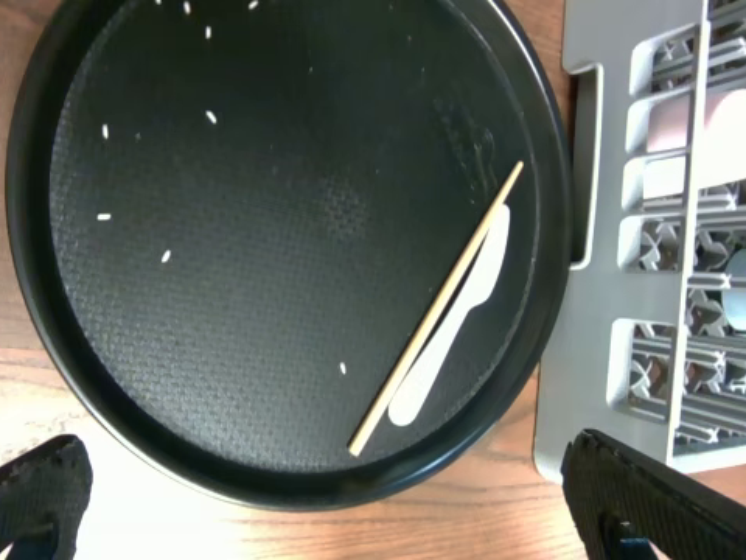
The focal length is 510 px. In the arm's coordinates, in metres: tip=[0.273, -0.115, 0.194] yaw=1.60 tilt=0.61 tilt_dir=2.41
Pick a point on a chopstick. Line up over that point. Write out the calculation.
Chopstick: at (384, 397)
Spot straight below the gripper: (166, 332)
Error right in the picture ≈ 0.137 m
Error up in the picture ≈ -0.049 m
Picture right, in the arm's axes = (cos(yaw), sin(yaw)) = (cos(1.60), sin(1.60)) = (-0.029, 1.000)
Picture up, in the arm's axes = (-sin(yaw), cos(yaw)) = (-1.000, -0.029)
Move = error right × picture right + error up × picture up = 0.137 × (-0.029, 1.000) + (-0.049) × (-1.000, -0.029) = (0.045, 0.138) m
Target = tip + move = (0.273, -0.115) + (0.045, 0.138) = (0.318, 0.023) m
Length of the move = √(0.045² + 0.138²) = 0.145 m
Lined up to begin with (within 0.02 m)? 0.145 ≥ 0.02, so no
